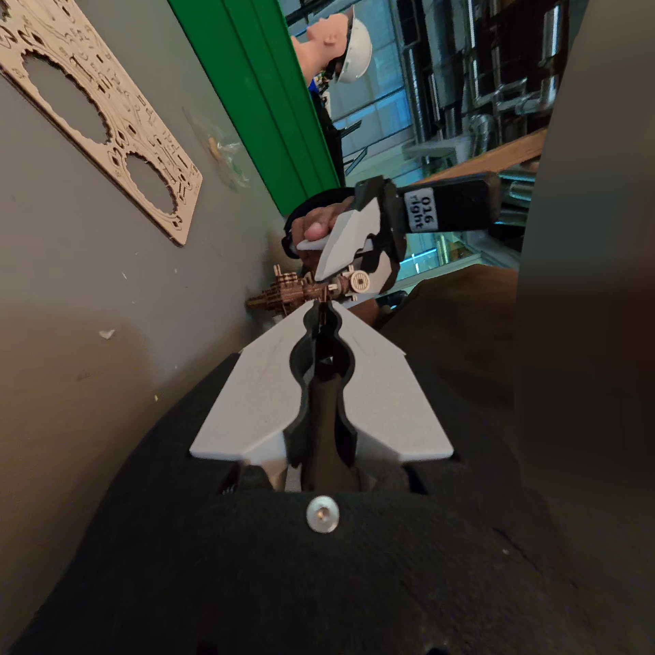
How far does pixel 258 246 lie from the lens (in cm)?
29.5

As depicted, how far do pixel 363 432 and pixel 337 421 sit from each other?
0.01 m

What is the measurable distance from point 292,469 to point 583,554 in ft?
0.62

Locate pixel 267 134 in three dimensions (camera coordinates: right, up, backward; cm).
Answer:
(-7.8, 25.1, -35.7)

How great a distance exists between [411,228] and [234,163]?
199mm

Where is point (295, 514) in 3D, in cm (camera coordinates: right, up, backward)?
(-0.6, -3.4, -5.0)

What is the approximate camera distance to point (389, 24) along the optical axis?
4.87m

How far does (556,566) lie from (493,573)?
14 mm

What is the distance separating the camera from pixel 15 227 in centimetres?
8.6

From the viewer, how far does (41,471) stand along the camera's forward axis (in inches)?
2.91

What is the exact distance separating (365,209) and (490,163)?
303.1 cm

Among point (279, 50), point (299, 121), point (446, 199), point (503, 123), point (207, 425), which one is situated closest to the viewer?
point (207, 425)

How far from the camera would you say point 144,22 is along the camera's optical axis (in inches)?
8.37

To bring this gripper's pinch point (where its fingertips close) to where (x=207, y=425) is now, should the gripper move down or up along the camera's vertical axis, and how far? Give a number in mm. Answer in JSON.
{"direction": "down", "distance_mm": 40}

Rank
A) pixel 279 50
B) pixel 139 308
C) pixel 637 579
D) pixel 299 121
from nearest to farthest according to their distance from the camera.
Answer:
pixel 139 308 → pixel 637 579 → pixel 279 50 → pixel 299 121

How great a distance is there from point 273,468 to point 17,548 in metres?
0.06

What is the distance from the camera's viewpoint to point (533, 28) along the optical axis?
274.1cm

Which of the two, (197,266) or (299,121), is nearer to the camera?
(197,266)

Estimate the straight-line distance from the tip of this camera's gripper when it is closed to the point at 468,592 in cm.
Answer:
12.6

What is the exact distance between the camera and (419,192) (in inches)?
10.07

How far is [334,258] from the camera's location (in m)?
0.17

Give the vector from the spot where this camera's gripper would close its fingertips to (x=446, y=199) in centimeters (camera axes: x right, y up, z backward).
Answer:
(10.5, 9.9, -9.1)

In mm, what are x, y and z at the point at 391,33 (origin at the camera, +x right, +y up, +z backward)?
(1145, 5261, -4920)

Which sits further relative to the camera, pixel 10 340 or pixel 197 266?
pixel 197 266

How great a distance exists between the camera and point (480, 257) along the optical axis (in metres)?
3.84

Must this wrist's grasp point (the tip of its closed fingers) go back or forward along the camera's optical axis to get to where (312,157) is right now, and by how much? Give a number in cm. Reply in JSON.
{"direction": "forward", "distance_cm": 22.4}

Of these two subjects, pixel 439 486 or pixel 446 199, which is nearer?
pixel 439 486
